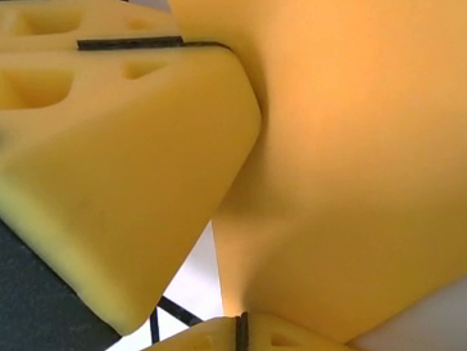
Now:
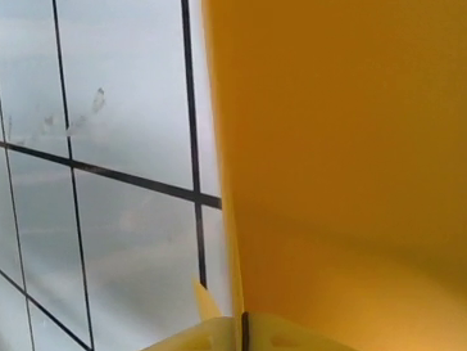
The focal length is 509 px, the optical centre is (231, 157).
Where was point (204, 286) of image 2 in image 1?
[126, 1]
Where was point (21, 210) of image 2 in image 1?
out of view
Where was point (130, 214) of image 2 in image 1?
out of view
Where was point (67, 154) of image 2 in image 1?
out of view
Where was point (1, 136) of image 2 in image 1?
out of view
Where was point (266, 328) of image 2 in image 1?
on the gripper
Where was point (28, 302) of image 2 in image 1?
out of view
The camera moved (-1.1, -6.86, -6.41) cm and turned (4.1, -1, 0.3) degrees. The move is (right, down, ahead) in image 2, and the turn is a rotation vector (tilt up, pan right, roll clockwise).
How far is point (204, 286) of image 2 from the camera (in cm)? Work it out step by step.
Match in image 1: (126, 1)
Lens distortion: small
With the camera's turn undone = (126, 1) rotated by (-4.1, 1, -0.3) degrees = (136, 41)
Disparity in y = 41 - 286 = -245 px
Pixels from centre = 41 - 157 = -116 px
Depth = (focal length * move down - pixels from centre * move ahead) / disparity = (509 * (-6.86) - (-116) * (-6.41)) / (-245) = (-3491.74 - 743.56) / (-245) = -4235.3 / (-245) = 17.3 cm
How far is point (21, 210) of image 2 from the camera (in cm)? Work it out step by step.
Match in image 1: out of view, so can't triangulate
Depth ~ 31.3 cm
